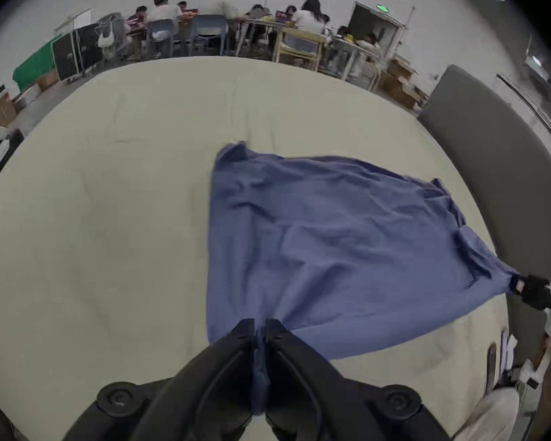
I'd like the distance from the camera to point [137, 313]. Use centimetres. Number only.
15.5
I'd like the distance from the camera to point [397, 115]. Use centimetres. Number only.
76.5
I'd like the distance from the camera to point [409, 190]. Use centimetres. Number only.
31.7
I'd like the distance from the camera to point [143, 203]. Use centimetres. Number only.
22.4
